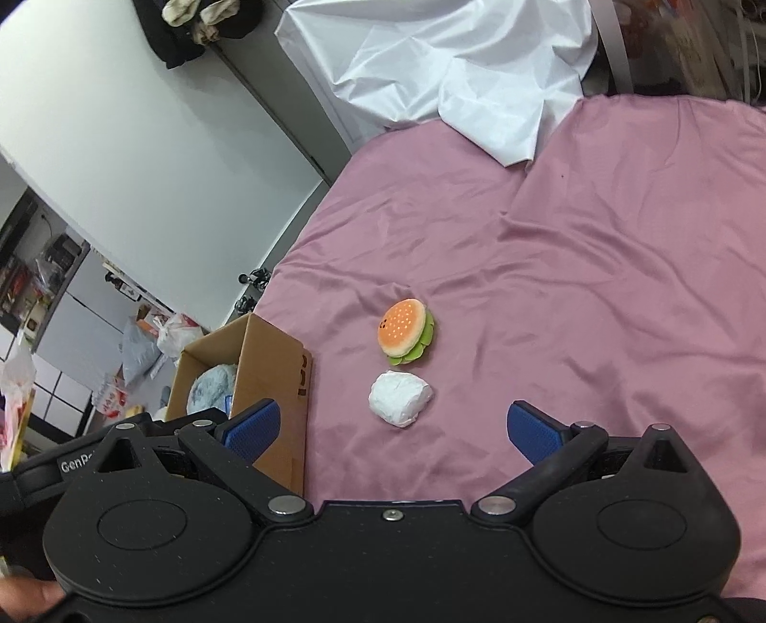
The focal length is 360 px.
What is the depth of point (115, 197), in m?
0.958
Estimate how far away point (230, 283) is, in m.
1.401
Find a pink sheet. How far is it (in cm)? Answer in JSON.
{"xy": [599, 284], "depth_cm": 25.3}
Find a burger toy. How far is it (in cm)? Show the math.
Location: (405, 329)
Endpoints: (380, 346), (432, 316)
Size in pixels = sqrt((432 - 380)^2 + (346 - 316)^2) = 60 px
Real size: about 5.3 cm
Distance from the camera = focal length * real size / size in pixels = 360 * 5.3 / 60 = 31.8 cm
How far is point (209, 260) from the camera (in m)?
1.312
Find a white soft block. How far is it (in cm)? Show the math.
Location: (400, 397)
Endpoints: (382, 418), (413, 374)
Size in pixels = sqrt((413 - 382)^2 + (418 - 374)^2) = 54 px
Real size: about 4.3 cm
Distance from the camera = focal length * real size / size in pixels = 360 * 4.3 / 54 = 28.7 cm
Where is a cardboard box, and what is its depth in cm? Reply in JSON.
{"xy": [275, 364], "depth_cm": 33.7}
